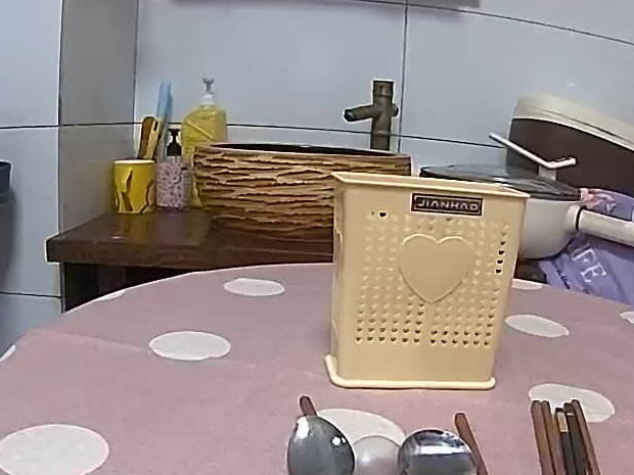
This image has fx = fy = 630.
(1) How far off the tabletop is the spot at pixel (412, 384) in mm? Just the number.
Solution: 0
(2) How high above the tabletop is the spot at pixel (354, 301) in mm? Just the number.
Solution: 67
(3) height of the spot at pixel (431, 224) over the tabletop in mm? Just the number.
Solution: 126
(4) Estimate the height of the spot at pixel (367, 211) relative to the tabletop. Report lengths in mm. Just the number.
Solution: 133
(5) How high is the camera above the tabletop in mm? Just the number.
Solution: 192
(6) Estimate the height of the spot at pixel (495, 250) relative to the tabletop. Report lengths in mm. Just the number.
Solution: 111
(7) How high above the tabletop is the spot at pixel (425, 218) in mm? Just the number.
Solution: 131
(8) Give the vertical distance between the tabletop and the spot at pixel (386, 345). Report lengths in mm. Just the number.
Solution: 33
